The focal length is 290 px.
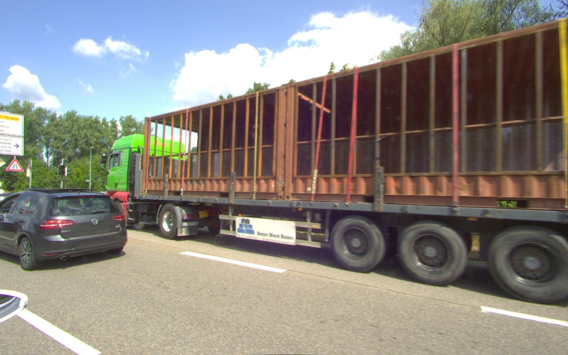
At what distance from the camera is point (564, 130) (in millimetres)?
5701

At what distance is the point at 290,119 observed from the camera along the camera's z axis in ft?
21.4

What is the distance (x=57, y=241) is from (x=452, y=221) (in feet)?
22.9

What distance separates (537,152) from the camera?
590cm

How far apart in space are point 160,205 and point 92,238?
183 inches

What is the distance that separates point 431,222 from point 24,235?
7448mm

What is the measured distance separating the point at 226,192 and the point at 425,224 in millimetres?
4760

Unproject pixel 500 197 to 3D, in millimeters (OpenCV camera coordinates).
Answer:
(3206, 213, 4308)

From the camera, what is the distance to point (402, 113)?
744 cm

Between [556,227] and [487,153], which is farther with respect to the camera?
[487,153]

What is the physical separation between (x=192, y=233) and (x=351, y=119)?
561 centimetres

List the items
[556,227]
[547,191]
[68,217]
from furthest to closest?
[68,217], [556,227], [547,191]

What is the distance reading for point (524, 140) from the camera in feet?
19.8

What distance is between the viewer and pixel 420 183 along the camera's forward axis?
4.94m

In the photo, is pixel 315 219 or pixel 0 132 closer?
pixel 315 219

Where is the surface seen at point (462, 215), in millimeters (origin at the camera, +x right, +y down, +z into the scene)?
(2767, 489, 4509)

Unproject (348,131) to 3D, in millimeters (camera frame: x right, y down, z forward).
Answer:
(1844, -1420, 8280)

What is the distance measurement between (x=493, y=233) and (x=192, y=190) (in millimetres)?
7122

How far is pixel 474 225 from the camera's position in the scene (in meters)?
4.92

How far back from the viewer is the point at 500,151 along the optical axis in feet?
20.5

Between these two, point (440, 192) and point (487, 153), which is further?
point (487, 153)

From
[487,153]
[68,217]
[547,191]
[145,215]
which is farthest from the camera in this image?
[145,215]

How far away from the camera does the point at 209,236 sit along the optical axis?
9.67 metres
